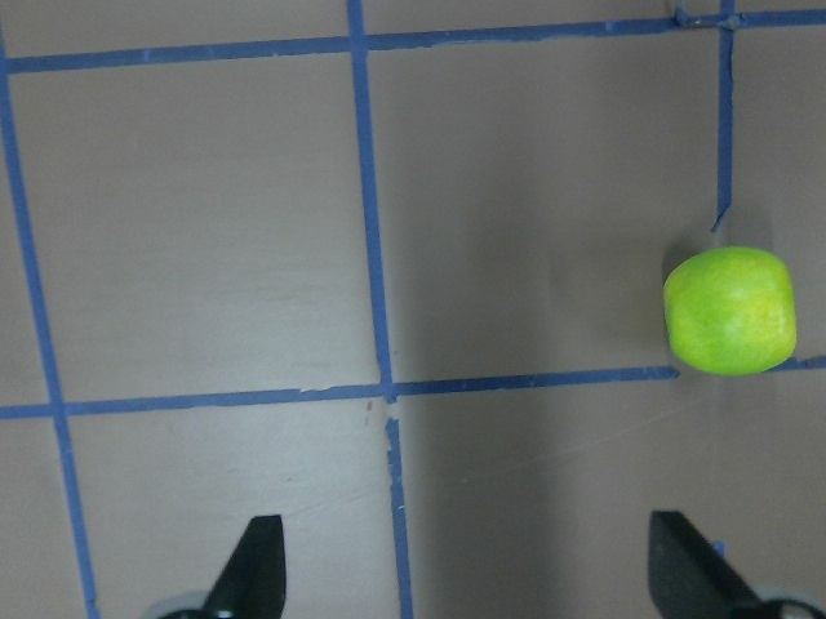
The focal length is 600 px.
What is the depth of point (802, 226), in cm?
41.6
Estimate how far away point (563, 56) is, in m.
0.397
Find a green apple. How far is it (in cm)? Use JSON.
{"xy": [729, 297], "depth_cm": 35.8}
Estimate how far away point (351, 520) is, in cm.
44.7
